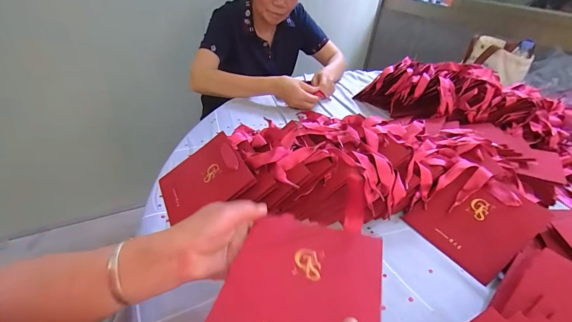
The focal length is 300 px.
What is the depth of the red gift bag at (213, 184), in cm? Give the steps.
Opposite edges: (167, 217), (246, 164)
Real size: about 14.5 cm
Size in pixels = sqrt((246 - 167)^2 + (217 - 164)^2) = 95 px
Depth = focal length * real size / size in pixels = 300 * 14.5 / 95 = 45.8 cm
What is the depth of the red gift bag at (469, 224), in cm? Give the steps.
Opposite edges: (402, 218), (552, 215)
Real size: about 22.2 cm
Size in pixels = sqrt((552 - 402)^2 + (218 - 215)^2) = 150 px
Depth = focal length * real size / size in pixels = 300 * 22.2 / 150 = 44.4 cm
